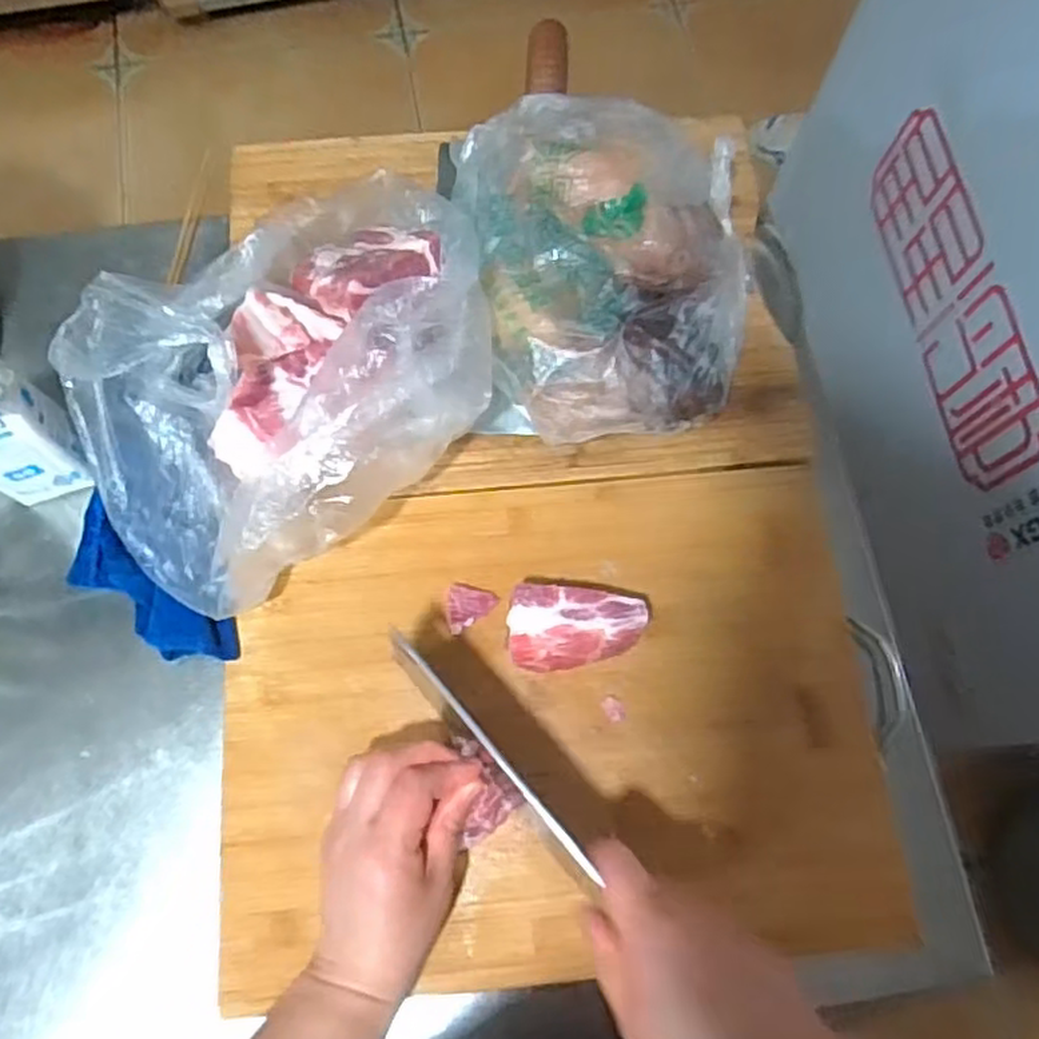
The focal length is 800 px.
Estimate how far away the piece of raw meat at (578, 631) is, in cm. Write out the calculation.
Edge pixels: (505, 621), (650, 621)
Real size ≈ 8.8 cm
Size in the image = 650 − 505 = 145 px
Distance from the camera = focal length × real size ÷ size in the image = 800 × 8.8 ÷ 145 = 48.6 cm
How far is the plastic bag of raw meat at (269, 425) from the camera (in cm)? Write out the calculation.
Edge pixels: (89, 467), (491, 321)
Real size ≈ 26.4 cm
Size in the image = √((491 − 89)² + (467 − 321)²) = 428 px
Distance from the camera = focal length × real size ÷ size in the image = 800 × 26.4 ÷ 428 = 49.3 cm
